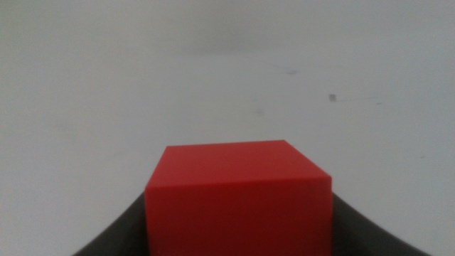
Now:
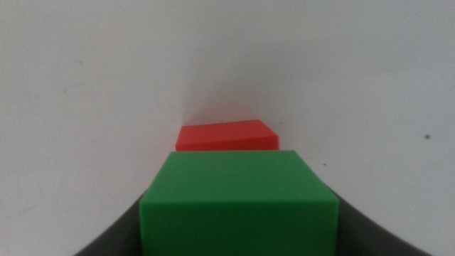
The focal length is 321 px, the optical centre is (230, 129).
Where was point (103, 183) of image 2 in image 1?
[178, 126]
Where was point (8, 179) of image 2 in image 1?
[95, 125]
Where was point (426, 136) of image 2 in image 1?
out of view
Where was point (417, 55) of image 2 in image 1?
out of view
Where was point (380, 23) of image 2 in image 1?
out of view
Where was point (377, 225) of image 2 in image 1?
on the gripper
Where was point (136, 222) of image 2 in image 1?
on the gripper
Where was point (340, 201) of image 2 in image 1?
on the gripper
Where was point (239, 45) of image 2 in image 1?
out of view
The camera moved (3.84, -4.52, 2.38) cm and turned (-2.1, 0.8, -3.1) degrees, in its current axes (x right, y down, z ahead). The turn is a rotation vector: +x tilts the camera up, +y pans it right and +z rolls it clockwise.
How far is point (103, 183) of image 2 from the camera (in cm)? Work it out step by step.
Same point in image 1: (178, 126)
Lens distortion: small
Corrected for the turn = (178, 126) rotated by (2.1, -0.8, 3.1) degrees = (174, 111)
Shift in y = 111 − 183 = -72 px
Pixels from centre = 111 − 129 = -18 px
Depth = (focal length × move down − pixels from centre × move ahead) / shift = (321 × (-4.52) − (-18) × 2.38) / (-72) = (-1450.92 − (-42.84)) / (-72) = -1408.08 / (-72) = 19.6 cm
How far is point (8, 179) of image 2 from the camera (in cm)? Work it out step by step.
Same point in image 1: (95, 125)
Lens distortion: small
Corrected for the turn = (95, 125) rotated by (2.1, -0.8, 3.1) degrees = (90, 106)
Shift in x = 90 − 8 = 82 px
Pixels from centre = 90 − 230 = -140 px
Depth = (focal length × move right − pixels from centre × move ahead) / shift = (321 × 3.84 − (-140) × 2.38) / 82 = (1232.64 − (-333.2)) / 82 = 1565.84 / 82 = 19.1 cm
